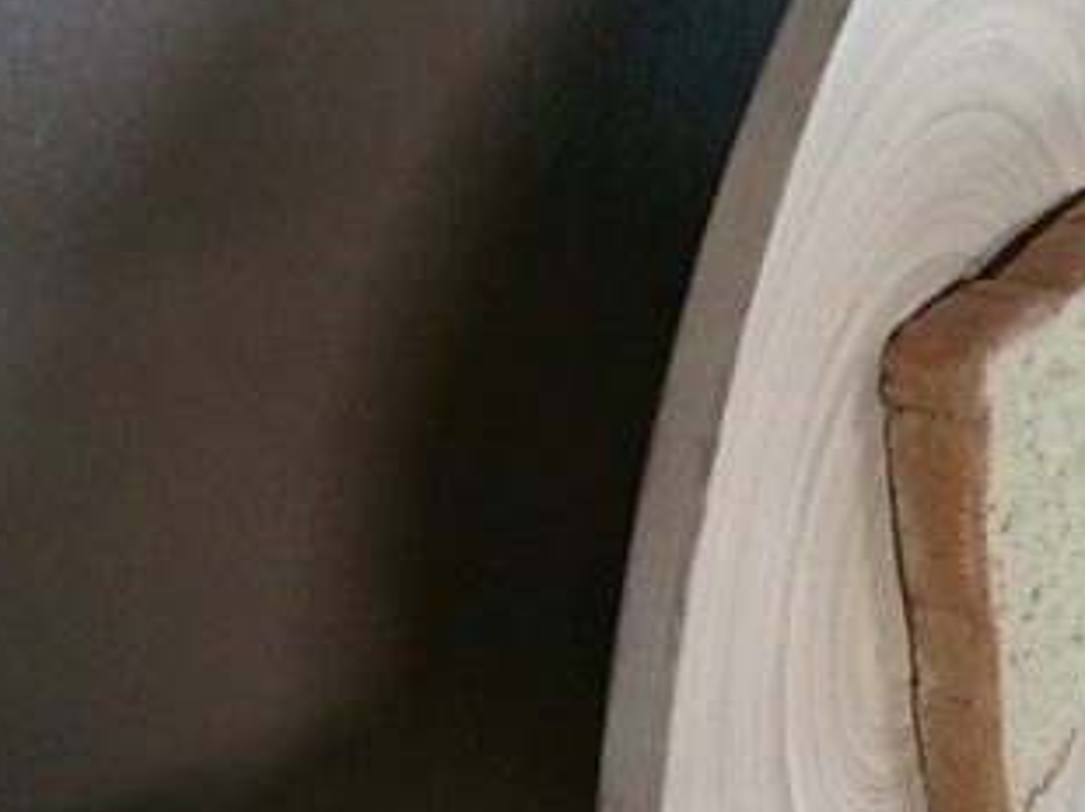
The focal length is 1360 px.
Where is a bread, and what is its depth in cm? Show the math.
Position in the image: (1076, 516)
Edges: (1069, 201), (1069, 754)
Size in pixels = 754 - 201 = 553 px
Physical size: about 11.6 cm
Depth = focal length * physical size / size in pixels = 1360 * 11.6 / 553 = 28.5 cm
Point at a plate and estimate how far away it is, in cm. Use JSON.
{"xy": [778, 796], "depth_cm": 21.9}
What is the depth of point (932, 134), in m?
0.22
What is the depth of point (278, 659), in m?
0.16
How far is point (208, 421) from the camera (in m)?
0.15
